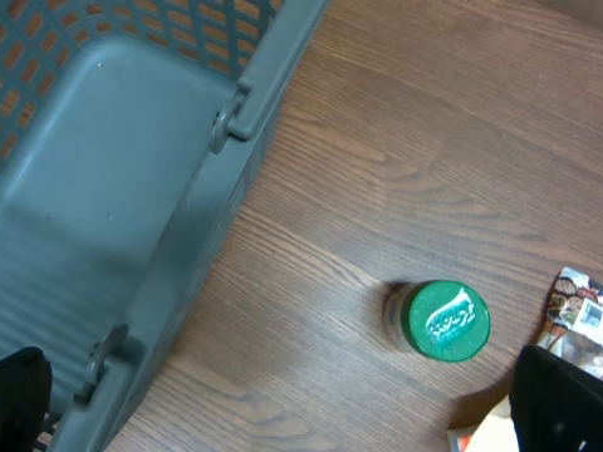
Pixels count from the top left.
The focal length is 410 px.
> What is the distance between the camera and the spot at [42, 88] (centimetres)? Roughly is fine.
I'd say 40cm.
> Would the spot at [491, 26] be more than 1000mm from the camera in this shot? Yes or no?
No.
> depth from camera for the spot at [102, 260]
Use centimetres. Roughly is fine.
40cm or so.
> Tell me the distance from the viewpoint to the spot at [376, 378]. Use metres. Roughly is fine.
Roughly 0.41m from the viewpoint.
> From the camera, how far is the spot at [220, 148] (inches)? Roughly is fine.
6in, roughly.
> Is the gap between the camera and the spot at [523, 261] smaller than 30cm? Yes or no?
No.
